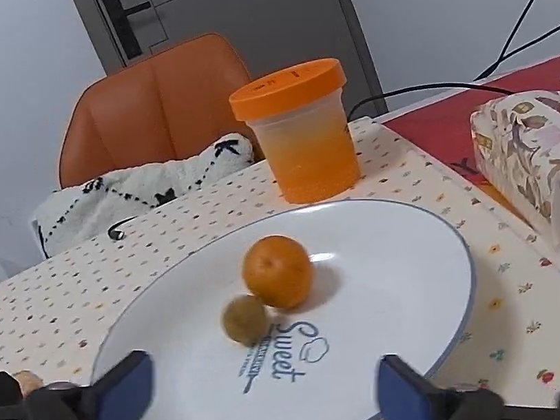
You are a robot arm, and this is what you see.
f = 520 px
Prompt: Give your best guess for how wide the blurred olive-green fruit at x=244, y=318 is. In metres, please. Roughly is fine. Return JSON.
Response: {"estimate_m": 0.03}

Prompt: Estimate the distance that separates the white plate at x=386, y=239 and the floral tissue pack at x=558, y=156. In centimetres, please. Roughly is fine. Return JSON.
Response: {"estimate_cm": 11}

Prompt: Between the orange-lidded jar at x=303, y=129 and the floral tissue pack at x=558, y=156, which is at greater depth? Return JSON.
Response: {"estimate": "orange-lidded jar"}

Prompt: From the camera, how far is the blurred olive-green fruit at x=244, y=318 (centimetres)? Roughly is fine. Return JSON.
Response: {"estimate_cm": 28}

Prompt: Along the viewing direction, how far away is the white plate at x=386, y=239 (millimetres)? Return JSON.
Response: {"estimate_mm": 295}

